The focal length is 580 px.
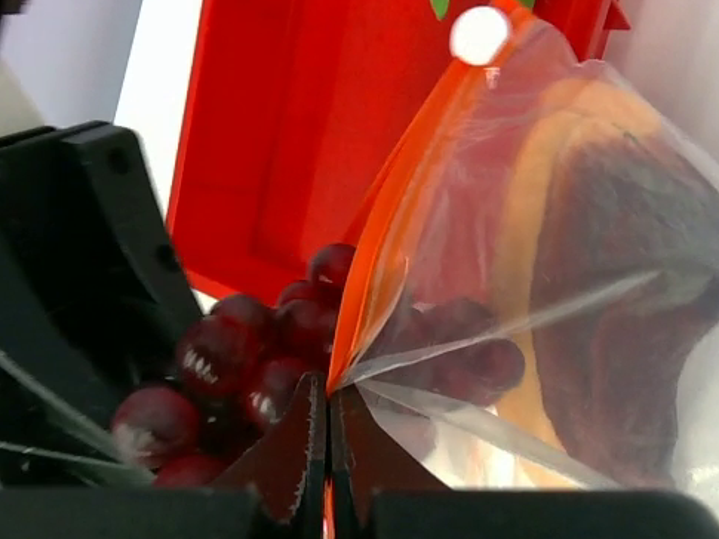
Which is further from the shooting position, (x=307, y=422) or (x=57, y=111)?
(x=57, y=111)

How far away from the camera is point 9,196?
160 mm

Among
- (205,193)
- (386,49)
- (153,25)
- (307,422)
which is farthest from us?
(153,25)

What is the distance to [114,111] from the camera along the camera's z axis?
2.159 ft

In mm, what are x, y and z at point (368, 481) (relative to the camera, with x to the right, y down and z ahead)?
(1, 29, 79)

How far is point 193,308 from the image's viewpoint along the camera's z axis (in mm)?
182

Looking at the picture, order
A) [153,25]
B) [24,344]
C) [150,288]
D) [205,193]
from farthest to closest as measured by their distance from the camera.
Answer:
1. [153,25]
2. [205,193]
3. [150,288]
4. [24,344]

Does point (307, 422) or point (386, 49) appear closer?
point (307, 422)

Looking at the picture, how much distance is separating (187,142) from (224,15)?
9.8cm

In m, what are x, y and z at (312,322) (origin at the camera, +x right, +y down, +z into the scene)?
(-0.014, 0.015, 0.165)

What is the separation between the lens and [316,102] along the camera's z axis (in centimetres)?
46.9

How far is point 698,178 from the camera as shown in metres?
0.312

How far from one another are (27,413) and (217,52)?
1.122 feet

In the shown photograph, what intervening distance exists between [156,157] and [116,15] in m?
0.179

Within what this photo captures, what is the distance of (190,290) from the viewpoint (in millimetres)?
184

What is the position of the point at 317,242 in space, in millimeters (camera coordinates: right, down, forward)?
(-33, -21, 466)

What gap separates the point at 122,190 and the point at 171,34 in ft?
1.587

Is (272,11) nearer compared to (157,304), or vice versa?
(157,304)

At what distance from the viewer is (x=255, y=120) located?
48.3cm

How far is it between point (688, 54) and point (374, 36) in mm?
209

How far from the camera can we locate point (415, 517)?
3.3 cm

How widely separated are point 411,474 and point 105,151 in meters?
0.137

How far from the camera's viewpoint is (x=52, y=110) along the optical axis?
0.641 metres
